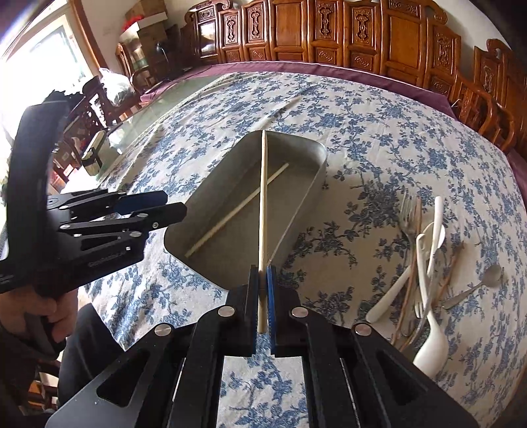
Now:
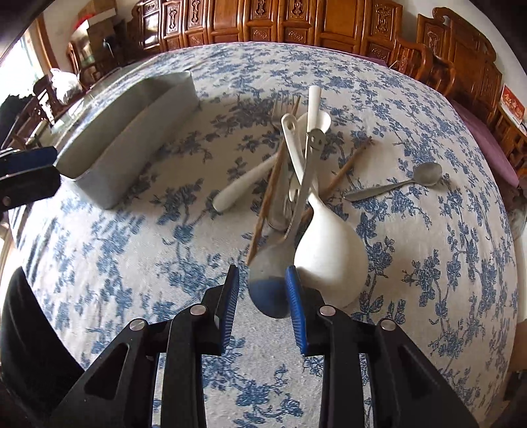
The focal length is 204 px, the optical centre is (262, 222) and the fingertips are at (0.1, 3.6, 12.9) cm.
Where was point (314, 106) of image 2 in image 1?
[438, 221]
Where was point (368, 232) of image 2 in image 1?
[450, 331]
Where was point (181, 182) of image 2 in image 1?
[333, 288]
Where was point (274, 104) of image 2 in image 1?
[398, 198]
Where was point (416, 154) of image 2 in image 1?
[487, 252]
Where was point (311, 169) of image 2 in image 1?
[432, 290]
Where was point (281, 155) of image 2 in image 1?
[413, 272]
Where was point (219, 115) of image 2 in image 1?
[350, 203]
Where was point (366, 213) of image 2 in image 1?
[452, 316]
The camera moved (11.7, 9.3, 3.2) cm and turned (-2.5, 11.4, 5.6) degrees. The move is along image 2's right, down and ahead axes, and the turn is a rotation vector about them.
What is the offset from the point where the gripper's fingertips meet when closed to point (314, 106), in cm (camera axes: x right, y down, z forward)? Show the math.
Match in image 1: (438, 221)
Lens distortion: too large to triangulate
Depth ≈ 17.9 cm
Right of the camera ≈ 5.3 cm
Down from the camera ≈ -11.9 cm
From the fingertips = (right, down, depth) − fingertips = (5.3, -11.9, 17.9) − (0.1, 3.6, 12.9) = (5.2, -15.5, 5.0) cm
Between the fingers? no
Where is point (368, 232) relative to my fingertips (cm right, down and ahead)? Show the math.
Match in image 1: (450, 331)
Lens distortion: too large to triangulate
Depth ≈ 14.8 cm
Right of the camera ≈ 8.6 cm
Down from the camera ≈ 0.8 cm
From the fingertips = (right, down, depth) − fingertips = (8.6, 0.8, 14.8) − (0.1, 3.6, 12.9) = (8.5, -2.8, 1.9) cm
Between the fingers? no
